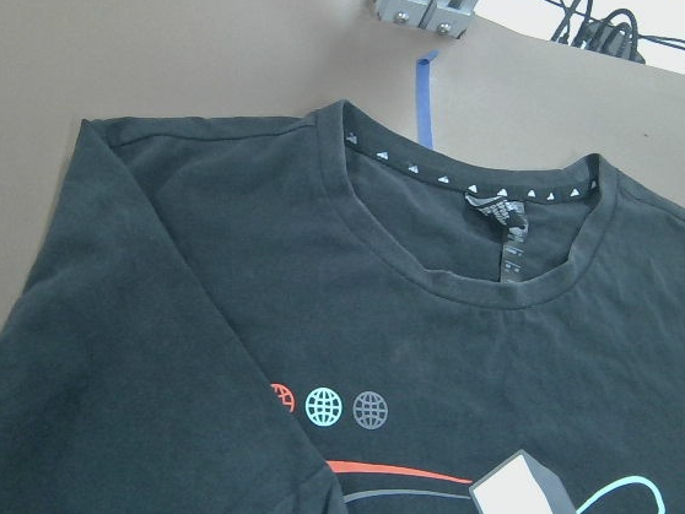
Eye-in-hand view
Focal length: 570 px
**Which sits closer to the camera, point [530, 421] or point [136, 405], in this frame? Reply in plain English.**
The nearer one is point [136, 405].

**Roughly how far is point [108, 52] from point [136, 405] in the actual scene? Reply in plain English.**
That's roughly 206 mm.

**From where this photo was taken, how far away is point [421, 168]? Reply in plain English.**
I'd estimate 351 mm.

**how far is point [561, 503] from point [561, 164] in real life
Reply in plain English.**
220 mm

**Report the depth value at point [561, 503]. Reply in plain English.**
Depth: 283 mm.

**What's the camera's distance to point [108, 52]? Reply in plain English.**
Point [108, 52] sits about 330 mm away.

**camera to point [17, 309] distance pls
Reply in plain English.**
248 mm, roughly.

